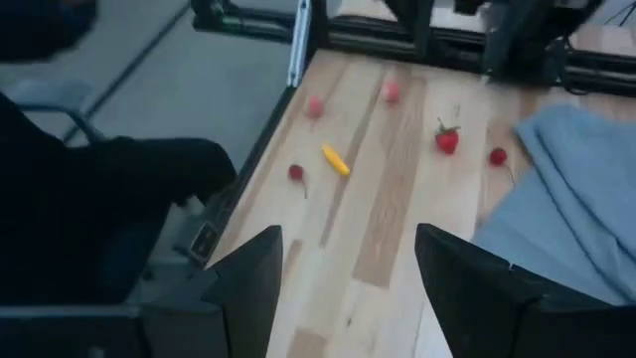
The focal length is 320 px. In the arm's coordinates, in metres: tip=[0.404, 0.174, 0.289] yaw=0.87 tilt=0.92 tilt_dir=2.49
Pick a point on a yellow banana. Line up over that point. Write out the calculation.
Yellow banana: at (332, 155)
Spot straight below the gripper: (345, 336)
Gap right in the image ≈ -0.010 m
Gap up in the image ≈ 0.246 m
Image right, in the arm's axes = (cos(yaw), sin(yaw)) = (cos(0.87), sin(0.87)) = (0.645, 0.764)
Image up, in the arm's axes = (-sin(yaw), cos(yaw)) = (-0.764, 0.645)
Move = gap right × image right + gap up × image up = -0.010 × (0.645, 0.764) + 0.246 × (-0.764, 0.645) = (-0.194, 0.151) m
Target = tip + move = (0.404, 0.174) + (-0.194, 0.151) = (0.210, 0.325) m
Length of the move = √((-0.194)² + 0.151²) = 0.246 m
Already lined up (within 0.02 m)? 0.246 ≥ 0.02, so no
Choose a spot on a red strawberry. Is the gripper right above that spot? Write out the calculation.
Red strawberry: at (447, 137)
Spot straight below the gripper: (345, 336)
Gap right in the image ≈ 0.159 m
Gap up in the image ≈ 0.258 m
Image right, in the arm's axes = (cos(yaw), sin(yaw)) = (cos(0.87), sin(0.87)) = (0.645, 0.764)
Image up, in the arm's axes = (-sin(yaw), cos(yaw)) = (-0.764, 0.645)
Move = gap right × image right + gap up × image up = 0.159 × (0.645, 0.764) + 0.258 × (-0.764, 0.645) = (-0.095, 0.288) m
Target = tip + move = (0.404, 0.174) + (-0.095, 0.288) = (0.309, 0.462) m
Length of the move = √((-0.095)² + 0.288²) = 0.303 m
Lined up (within 0.02 m)? 0.303 ≥ 0.02, so no
